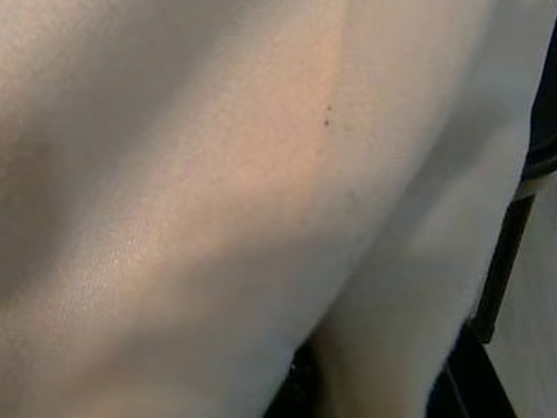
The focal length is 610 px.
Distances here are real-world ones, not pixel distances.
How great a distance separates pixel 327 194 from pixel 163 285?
2.1 cm

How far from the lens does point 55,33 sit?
0.203 ft

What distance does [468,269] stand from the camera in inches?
3.37

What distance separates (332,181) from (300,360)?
0.023 metres

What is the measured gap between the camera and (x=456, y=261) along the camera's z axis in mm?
84

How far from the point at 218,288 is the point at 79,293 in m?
0.016

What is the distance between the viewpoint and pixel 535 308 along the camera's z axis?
65.2 cm

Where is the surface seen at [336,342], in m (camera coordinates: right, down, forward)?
(0.007, 0.016, 0.077)

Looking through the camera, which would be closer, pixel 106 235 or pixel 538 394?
pixel 106 235

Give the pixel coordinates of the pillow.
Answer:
[109,94]

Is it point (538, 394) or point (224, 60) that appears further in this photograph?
point (538, 394)

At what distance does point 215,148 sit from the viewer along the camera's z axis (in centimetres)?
7.0

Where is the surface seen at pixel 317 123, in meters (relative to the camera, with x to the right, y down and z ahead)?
(0.004, -0.010, 0.069)

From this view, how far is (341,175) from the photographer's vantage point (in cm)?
6.9

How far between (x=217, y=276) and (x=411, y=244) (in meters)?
0.027

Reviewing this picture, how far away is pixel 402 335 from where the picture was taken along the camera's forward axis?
0.252 ft

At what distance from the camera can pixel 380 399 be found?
75 mm
